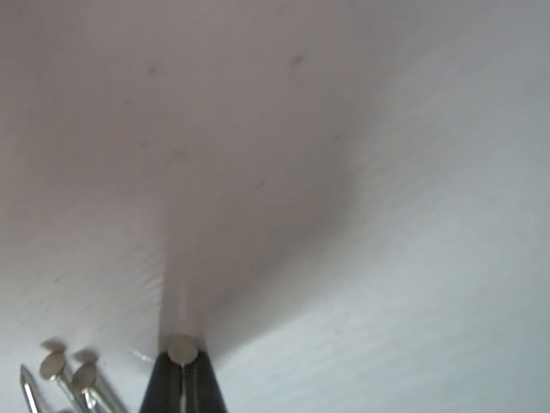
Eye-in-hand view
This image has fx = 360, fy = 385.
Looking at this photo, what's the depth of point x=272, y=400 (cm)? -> 9.4
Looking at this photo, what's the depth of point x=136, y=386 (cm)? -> 8.7
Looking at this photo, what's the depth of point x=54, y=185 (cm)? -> 5.5
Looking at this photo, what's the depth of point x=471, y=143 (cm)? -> 6.2
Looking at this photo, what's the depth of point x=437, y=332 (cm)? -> 8.5
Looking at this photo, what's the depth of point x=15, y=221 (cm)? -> 5.8
